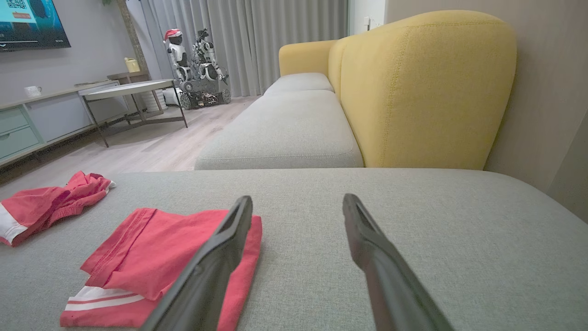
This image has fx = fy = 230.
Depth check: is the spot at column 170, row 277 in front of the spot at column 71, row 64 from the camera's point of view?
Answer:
Yes.
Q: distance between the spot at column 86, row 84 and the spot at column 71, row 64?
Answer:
0.42 meters.
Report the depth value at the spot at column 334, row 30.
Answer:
3.28 meters.
